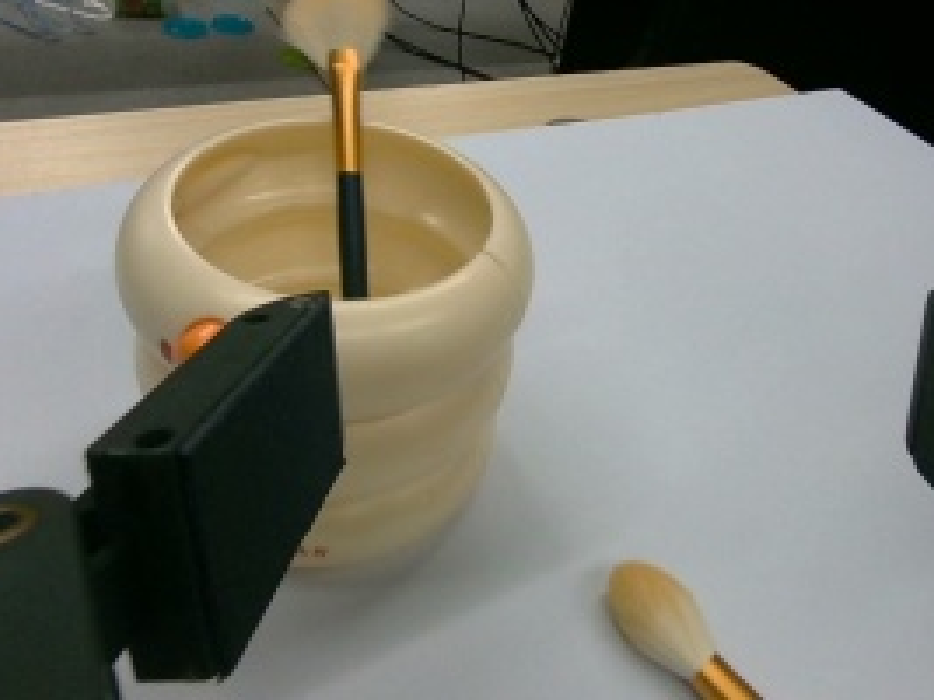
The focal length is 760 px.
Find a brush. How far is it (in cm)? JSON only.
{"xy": [652, 603], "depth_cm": 21.6}
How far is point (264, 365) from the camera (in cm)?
8.0
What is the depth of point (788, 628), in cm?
23.8
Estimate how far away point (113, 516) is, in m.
0.07
